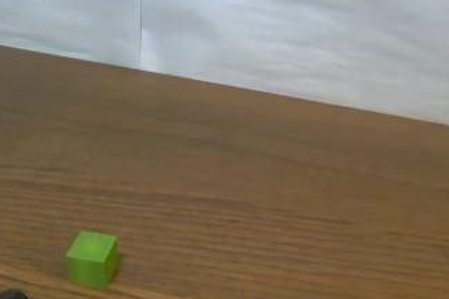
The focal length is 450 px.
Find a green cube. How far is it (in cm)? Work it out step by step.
Pixel: (91, 258)
Opposite edges: (91, 233), (91, 287)
Span in pixels = 287 - 233 = 54 px
Actual span ≈ 3.7 cm
Distance = focal length × actual span / span in pixels = 450 × 3.7 / 54 = 30.8 cm
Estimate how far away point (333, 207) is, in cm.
43.1
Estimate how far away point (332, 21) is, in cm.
57.8
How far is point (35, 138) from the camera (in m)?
0.461
